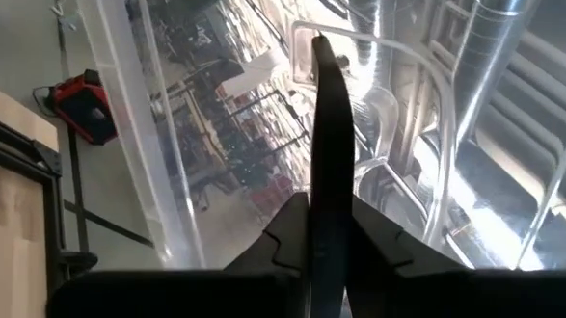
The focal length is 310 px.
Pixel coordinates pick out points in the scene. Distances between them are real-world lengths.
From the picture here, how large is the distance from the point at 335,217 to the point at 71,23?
3996 mm

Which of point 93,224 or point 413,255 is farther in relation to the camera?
point 93,224

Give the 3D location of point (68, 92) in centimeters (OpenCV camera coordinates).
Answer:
(-148.0, -45.7, 217.1)

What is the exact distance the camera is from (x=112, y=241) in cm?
220.0

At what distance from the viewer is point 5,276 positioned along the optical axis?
425 mm

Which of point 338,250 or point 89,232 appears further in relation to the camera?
point 89,232

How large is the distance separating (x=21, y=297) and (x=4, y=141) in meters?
0.26

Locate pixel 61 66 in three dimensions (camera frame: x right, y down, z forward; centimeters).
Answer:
(-183.1, -76.1, 259.0)

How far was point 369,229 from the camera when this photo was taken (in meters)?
0.07

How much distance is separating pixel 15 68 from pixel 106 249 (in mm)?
1313

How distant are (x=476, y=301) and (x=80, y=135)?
288.4cm

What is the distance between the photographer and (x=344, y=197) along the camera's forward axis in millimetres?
76

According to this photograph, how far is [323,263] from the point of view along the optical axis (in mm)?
79

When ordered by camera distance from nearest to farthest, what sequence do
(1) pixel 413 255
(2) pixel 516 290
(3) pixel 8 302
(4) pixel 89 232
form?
(2) pixel 516 290, (1) pixel 413 255, (3) pixel 8 302, (4) pixel 89 232

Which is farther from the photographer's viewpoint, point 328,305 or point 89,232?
point 89,232

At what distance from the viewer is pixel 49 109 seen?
219.2cm

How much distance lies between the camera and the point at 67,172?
2.11 metres

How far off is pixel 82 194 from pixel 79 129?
21.50 inches

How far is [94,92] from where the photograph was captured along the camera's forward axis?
2.23m

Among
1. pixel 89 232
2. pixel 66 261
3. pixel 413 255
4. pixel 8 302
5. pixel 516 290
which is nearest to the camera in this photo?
pixel 516 290

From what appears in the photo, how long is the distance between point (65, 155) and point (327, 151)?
2573 mm

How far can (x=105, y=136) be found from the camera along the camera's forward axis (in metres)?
2.46

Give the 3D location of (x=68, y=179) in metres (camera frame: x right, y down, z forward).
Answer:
(-1.400, 0.135, 2.063)
